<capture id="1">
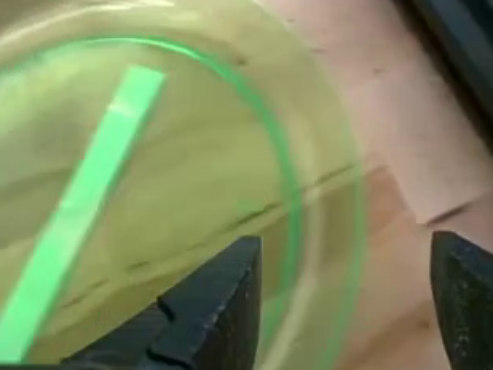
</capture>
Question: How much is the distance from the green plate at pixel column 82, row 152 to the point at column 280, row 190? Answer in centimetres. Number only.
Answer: 6.2

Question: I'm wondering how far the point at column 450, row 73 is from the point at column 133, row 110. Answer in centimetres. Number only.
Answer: 9.5

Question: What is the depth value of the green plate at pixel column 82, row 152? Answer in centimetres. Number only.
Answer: 16.1

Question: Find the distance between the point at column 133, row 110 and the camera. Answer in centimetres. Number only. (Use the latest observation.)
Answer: 16.2

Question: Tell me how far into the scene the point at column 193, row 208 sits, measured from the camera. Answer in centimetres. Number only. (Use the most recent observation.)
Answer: 14.8

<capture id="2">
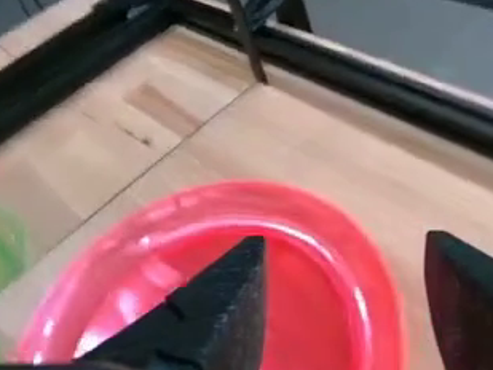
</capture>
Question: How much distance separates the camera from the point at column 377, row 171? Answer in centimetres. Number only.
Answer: 29.3

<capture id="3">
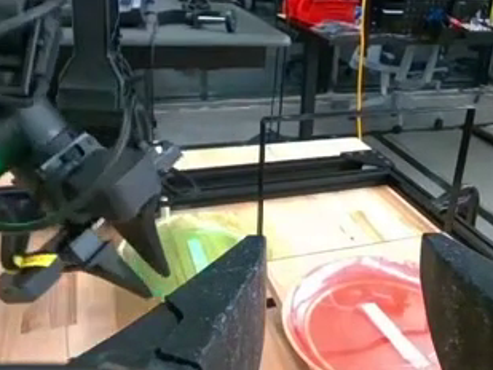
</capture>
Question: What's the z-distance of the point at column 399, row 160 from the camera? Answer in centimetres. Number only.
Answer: 294.1

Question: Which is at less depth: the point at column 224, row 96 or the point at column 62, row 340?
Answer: point at column 62, row 340

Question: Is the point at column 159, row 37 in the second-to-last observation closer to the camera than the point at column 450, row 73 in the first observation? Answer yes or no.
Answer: No

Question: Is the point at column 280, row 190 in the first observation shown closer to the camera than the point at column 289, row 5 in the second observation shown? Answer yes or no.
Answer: Yes

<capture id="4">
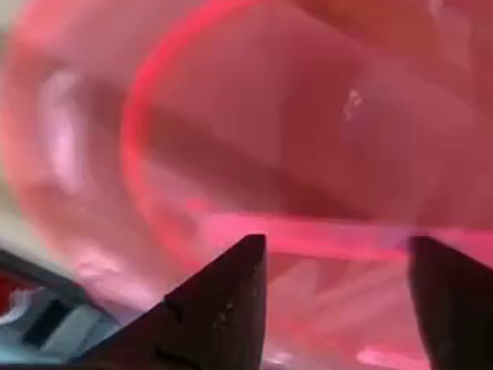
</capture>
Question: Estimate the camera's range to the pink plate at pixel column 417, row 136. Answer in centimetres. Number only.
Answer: 10.4

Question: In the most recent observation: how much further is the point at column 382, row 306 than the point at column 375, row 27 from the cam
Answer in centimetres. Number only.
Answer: 5.4

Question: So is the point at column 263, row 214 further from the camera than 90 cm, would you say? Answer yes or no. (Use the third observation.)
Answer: No

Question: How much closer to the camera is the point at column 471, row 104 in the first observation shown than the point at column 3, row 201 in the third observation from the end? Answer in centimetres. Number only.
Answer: 25.4

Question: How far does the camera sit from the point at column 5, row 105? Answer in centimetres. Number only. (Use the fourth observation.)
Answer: 12.8

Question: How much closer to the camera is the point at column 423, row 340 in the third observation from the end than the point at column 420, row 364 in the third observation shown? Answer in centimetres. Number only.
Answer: 13.5

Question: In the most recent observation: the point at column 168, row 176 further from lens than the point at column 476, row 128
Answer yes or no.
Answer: Yes

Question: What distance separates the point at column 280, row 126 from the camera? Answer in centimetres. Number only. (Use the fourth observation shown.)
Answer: 11.2

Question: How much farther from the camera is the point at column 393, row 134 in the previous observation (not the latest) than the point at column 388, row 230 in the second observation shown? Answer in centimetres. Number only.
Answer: 305.4

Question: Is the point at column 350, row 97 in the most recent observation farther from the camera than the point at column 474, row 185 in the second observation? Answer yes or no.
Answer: No

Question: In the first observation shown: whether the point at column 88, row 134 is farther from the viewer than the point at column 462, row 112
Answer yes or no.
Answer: Yes

